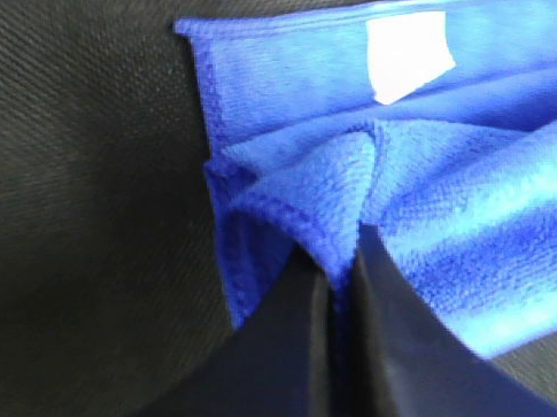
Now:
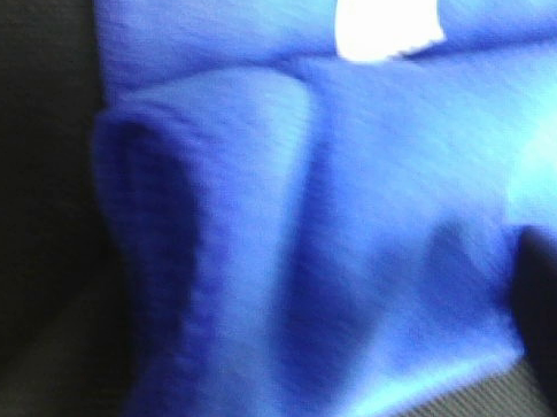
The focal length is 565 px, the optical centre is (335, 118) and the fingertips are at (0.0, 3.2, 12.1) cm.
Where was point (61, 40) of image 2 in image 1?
[178, 108]
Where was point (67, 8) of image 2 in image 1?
[180, 86]
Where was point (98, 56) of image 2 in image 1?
[203, 118]
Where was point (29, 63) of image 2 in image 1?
[159, 127]
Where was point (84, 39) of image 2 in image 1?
[193, 106]
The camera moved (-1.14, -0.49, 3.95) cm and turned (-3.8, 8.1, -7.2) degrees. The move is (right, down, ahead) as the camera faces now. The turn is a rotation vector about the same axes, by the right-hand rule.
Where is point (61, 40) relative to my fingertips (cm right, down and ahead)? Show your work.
Same point in image 1: (178, 108)
Lens distortion: small
Without the rotation = (178, 108) rotated by (3.8, -8.1, 7.2) degrees = (92, 43)
Shift in x = 92 - 61 = 31 px
Pixels from centre = 92 - 335 = -243 px
Depth = (focal length · move right - pixels from centre · move ahead) / shift = (565 · (-1.14) - (-243) · 3.95) / 31 = (-644.1 - (-959.85)) / 31 = 315.75 / 31 = 10.2 cm
Right of the camera = (x - centre x) · depth / focal length = (61 - 335) · 10.2 / 565 = -4.9 cm
Down from the camera = (y - centre y) · depth / focal length = (40 - 118) · 10.2 / 565 = -1.4 cm
From the fingertips = (right, down, depth) - fingertips = (-4.9, -1.4, 10.2) - (0.0, 3.2, 12.1) = (-4.9, -4.6, -1.9) cm
Between the fingers? no
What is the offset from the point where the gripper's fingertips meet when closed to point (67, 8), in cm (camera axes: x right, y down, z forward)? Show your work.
Same point in image 1: (180, 86)
Lens distortion: small, but the shift is too small to rely on once the turn is undone
Estimated depth ≈ 10.8 cm
Right of the camera = (x - centre x) · depth / focal length = (67 - 335) · 10.8 / 565 = -5.1 cm
Down from the camera = (y - centre y) · depth / focal length = (8 - 118) · 10.8 / 565 = -2.1 cm
From the fingertips = (right, down, depth) - fingertips = (-5.1, -2.1, 10.8) - (0.0, 3.2, 12.1) = (-5.1, -5.3, -1.3) cm
Between the fingers? no
